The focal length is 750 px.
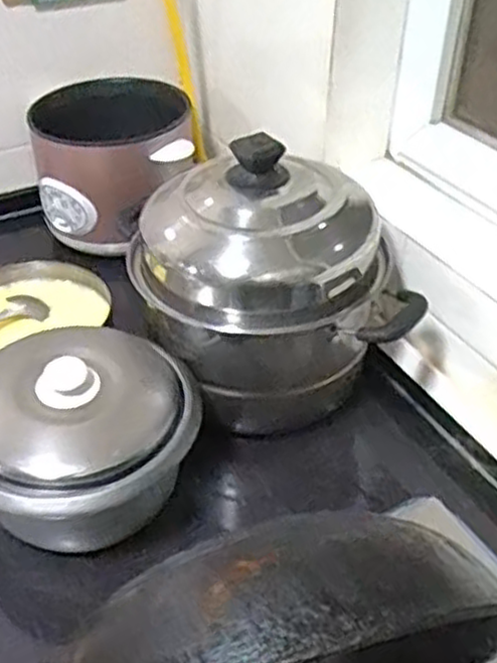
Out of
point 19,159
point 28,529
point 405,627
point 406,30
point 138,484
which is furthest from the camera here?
point 19,159

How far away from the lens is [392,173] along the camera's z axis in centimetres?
90.4

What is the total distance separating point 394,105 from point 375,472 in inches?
16.29

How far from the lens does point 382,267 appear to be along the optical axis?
2.436 feet

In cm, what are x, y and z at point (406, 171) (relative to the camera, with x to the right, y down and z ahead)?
(18.7, -18.9, 91.5)

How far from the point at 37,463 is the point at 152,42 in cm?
77.2

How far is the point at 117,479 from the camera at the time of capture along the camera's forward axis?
0.616m

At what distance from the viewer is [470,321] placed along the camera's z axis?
2.581ft

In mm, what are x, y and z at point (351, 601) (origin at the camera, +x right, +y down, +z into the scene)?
(49, 129, 364)

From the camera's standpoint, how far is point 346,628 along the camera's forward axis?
35.1cm

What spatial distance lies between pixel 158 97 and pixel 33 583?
74.7cm

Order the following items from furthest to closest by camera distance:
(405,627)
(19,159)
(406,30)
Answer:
(19,159) > (406,30) > (405,627)

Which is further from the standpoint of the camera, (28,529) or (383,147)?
(383,147)

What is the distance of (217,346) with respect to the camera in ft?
2.488

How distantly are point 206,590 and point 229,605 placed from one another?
0.015 metres

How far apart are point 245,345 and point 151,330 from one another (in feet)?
0.321

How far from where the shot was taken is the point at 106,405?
0.662 meters

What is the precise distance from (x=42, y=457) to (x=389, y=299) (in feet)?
1.176

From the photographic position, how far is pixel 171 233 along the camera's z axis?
0.751 m

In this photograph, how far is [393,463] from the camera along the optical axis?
0.818m

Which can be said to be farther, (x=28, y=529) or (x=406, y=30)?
(x=406, y=30)

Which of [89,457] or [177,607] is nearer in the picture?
[177,607]

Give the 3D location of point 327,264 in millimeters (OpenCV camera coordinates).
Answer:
(71, -61, 697)
